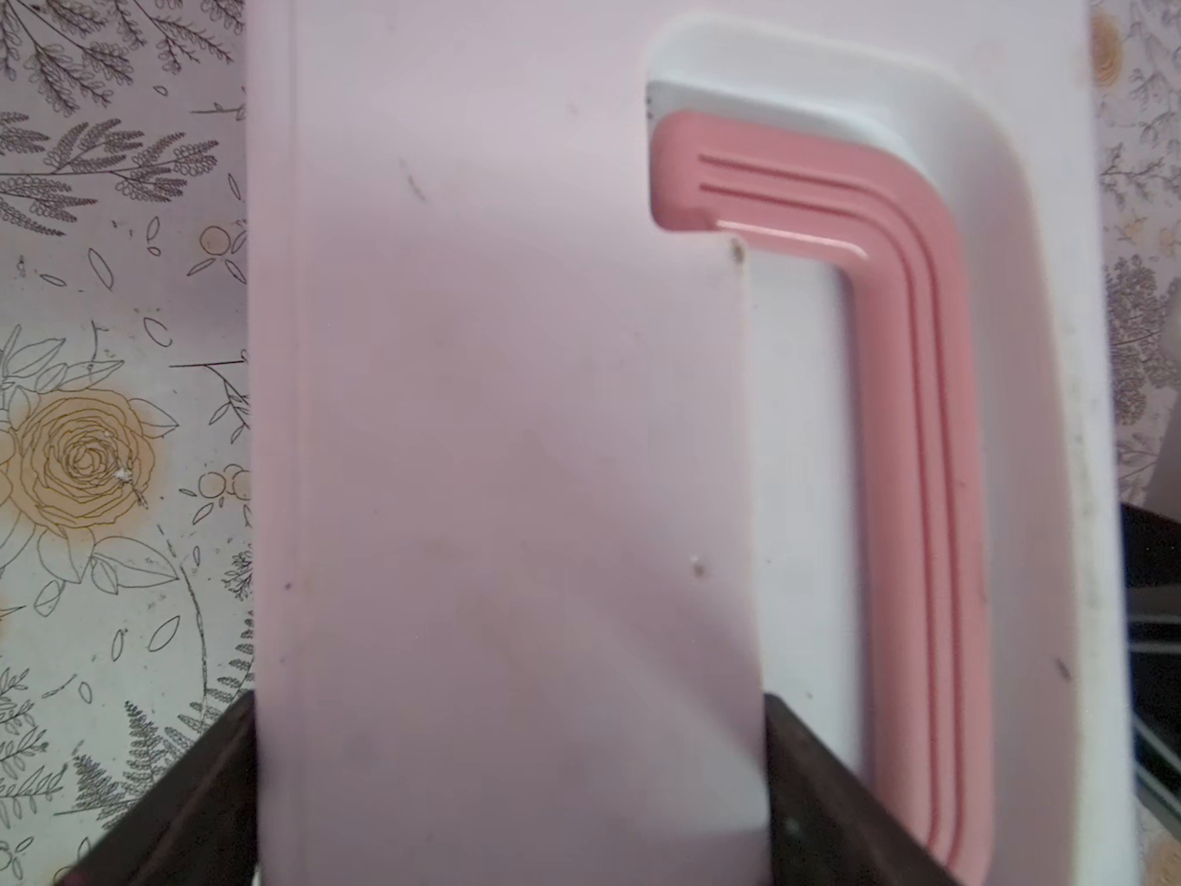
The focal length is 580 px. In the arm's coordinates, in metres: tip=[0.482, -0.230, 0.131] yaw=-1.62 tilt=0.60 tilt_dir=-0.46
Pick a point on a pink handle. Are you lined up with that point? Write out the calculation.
Pink handle: pixel (816, 198)
Going straight down, the gripper lands at: (417, 570)
Offset right in the picture ~ 0.045 m
Offset up in the picture ~ 0.079 m
Picture right, in the arm's axes = (cos(yaw), sin(yaw)) = (cos(-1.62), sin(-1.62)) = (-0.049, -0.999)
Picture up, in the arm's axes = (-sin(yaw), cos(yaw)) = (0.999, -0.049)
Move = offset right * picture right + offset up * picture up = 0.045 * (-0.049, -0.999) + 0.079 * (0.999, -0.049) = (0.077, -0.049) m
New position = tip + move = (0.482, -0.230) + (0.077, -0.049) = (0.559, -0.279) m
Distance to move = sqrt(0.077**2 + (-0.049)**2) = 0.091 m
Lined up (within 0.02 m)? 0.091 >= 0.02, so no
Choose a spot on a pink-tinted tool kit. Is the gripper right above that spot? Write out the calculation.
Pink-tinted tool kit: pixel (678, 425)
Going straight down, the gripper lands at: (417, 570)
Offset right in the picture ~ 0.021 m
Offset up in the picture ~ 0.045 m
Picture right, in the arm's axes = (cos(yaw), sin(yaw)) = (cos(-1.62), sin(-1.62)) = (-0.049, -0.999)
Picture up, in the arm's axes = (-sin(yaw), cos(yaw)) = (0.999, -0.049)
Move = offset right * picture right + offset up * picture up = 0.021 * (-0.049, -0.999) + 0.045 * (0.999, -0.049) = (0.044, -0.023) m
New position = tip + move = (0.482, -0.230) + (0.044, -0.023) = (0.526, -0.253) m
Distance to move = sqrt(0.044**2 + (-0.023)**2) = 0.050 m
Lined up (within 0.02 m)? 0.050 >= 0.02, so no
